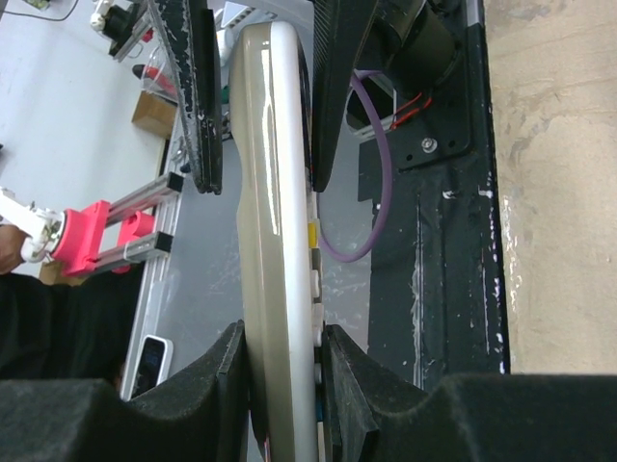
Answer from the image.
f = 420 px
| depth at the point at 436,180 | 0.365 meters |
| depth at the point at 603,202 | 0.276 meters |
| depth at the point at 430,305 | 0.336 meters |
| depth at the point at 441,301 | 0.330 meters |
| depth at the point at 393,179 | 0.394 meters |
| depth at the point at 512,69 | 0.350 meters |
